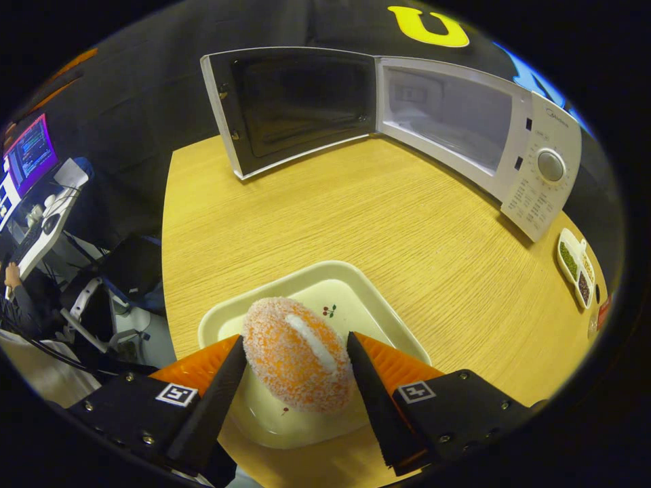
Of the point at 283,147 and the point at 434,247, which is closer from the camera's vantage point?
the point at 434,247

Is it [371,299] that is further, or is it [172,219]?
[172,219]

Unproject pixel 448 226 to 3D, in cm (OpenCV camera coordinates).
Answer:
(15.9, -2.6, 24.7)

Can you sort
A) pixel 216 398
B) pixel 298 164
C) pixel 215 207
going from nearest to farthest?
1. pixel 216 398
2. pixel 215 207
3. pixel 298 164

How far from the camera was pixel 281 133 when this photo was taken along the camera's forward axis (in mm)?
291

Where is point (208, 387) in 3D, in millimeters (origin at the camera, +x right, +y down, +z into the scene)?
(-50, 75, 67)

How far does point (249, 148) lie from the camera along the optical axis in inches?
10.59

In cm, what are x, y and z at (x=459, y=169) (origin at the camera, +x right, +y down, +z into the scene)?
(23.7, -14.5, 30.4)

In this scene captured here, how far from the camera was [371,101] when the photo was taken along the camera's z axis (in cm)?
35.2

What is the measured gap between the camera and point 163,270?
19.9cm

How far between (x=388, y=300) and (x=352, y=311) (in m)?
0.034

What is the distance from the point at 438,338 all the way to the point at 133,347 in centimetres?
146.0

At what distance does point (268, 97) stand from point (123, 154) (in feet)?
3.264

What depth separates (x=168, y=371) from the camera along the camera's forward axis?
7.0 centimetres

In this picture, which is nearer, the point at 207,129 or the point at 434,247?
the point at 434,247

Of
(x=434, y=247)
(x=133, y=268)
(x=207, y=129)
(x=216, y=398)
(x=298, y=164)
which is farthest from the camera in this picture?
(x=207, y=129)

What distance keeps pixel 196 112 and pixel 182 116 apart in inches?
3.20

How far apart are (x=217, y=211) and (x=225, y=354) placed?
22.9 cm

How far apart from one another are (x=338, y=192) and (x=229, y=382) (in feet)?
0.895

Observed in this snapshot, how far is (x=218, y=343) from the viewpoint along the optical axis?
0.115 m

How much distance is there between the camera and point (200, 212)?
0.886 ft

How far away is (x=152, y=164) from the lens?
0.761 meters

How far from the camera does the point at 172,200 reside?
0.299m
